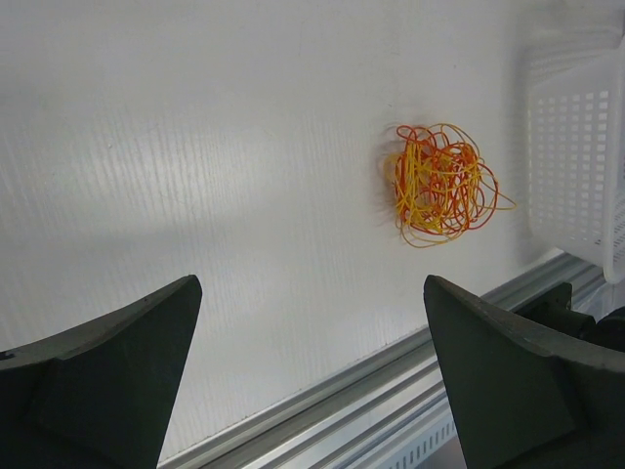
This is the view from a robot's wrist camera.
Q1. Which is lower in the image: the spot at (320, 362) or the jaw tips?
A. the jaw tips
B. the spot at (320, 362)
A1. B

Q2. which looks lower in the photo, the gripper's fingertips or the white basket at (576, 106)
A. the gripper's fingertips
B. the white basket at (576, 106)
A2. A

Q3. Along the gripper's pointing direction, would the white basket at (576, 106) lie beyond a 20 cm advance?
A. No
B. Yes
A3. B

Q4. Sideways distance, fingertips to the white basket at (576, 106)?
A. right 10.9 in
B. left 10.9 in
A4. A

